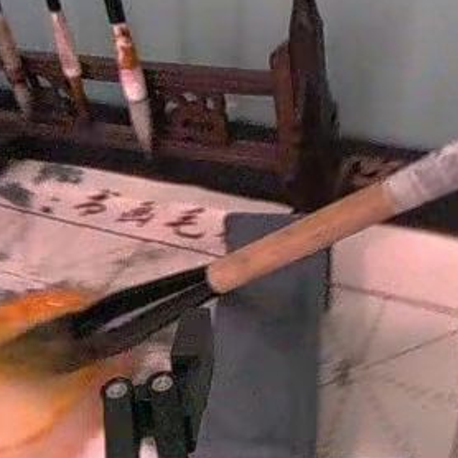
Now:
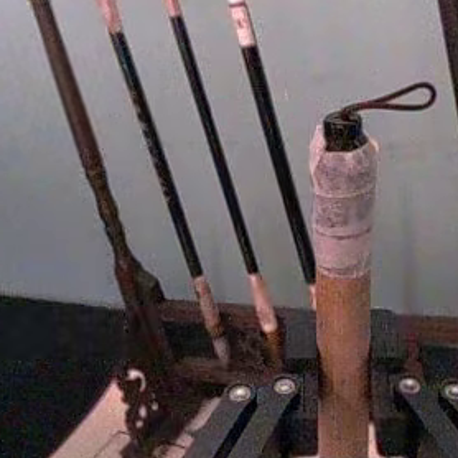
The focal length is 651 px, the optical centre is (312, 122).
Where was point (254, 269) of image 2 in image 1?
[56, 6]
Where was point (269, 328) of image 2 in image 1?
[72, 74]
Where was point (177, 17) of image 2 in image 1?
out of view
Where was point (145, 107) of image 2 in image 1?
out of view
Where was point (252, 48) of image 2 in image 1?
out of view
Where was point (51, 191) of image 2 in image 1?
out of view
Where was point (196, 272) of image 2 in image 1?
out of view
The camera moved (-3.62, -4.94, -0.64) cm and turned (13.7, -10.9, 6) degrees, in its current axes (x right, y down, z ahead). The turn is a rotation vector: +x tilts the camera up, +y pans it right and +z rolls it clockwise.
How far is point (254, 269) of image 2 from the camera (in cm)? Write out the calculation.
In image 1: (56, 6)
Lens distortion: small
Corrected for the turn = (56, 6) rotated by (-13.7, 10.9, -6) degrees = (190, 184)
Disparity in y = 184 - 269 = -85 px
Pixels from centre = 184 - 122 = 62 px
Depth = (focal length * move down - pixels from centre * move ahead) / disparity = (651 * (-4.94) - 62 * (-0.64)) / (-85) = (-3215.94 - (-39.68)) / (-85) = -3176.26 / (-85) = 37.4 cm
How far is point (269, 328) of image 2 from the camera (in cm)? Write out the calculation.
In image 1: (72, 74)
Lens distortion: small
Corrected for the turn = (72, 74) rotated by (-13.7, 10.9, -6) degrees = (207, 248)
Disparity in y = 248 - 328 = -80 px
Pixels from centre = 248 - 122 = 126 px
Depth = (focal length * move down - pixels from centre * move ahead) / disparity = (651 * (-4.94) - 126 * (-0.64)) / (-80) = (-3215.94 - (-80.64)) / (-80) = -3135.3 / (-80) = 39.2 cm
